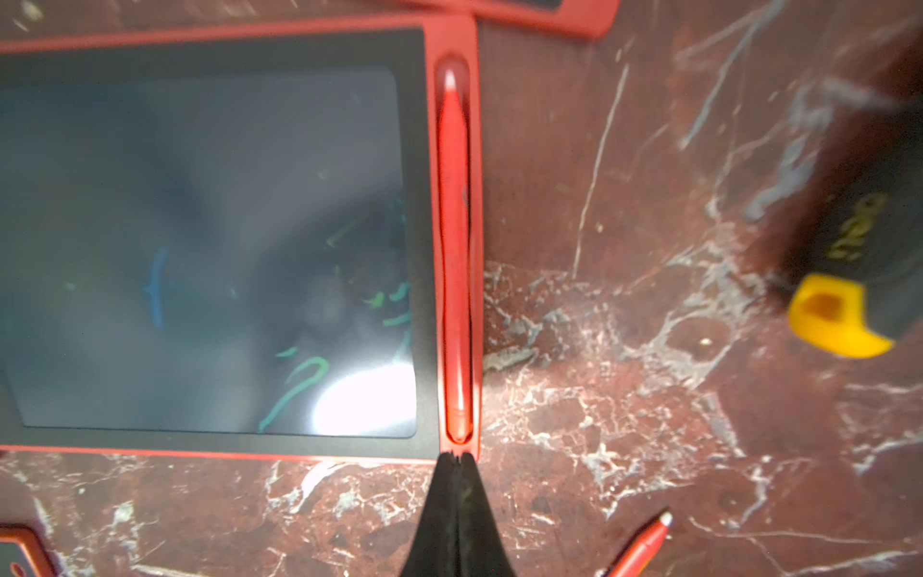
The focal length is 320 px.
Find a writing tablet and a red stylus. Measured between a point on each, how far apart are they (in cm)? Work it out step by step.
Writing tablet: at (222, 259), depth ≈ 11.5 cm
Red stylus: at (453, 131), depth ≈ 9.9 cm
Gap across the image ≈ 8.9 cm
Depth gap = 11.5 - 9.9 = 1.6 cm
Straight-line distance = √(gap across the image² + depth gap²) = √(8.9² + 1.6²) = 9.0 cm
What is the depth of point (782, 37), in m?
0.091
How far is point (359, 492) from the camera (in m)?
0.140
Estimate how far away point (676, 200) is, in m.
0.103
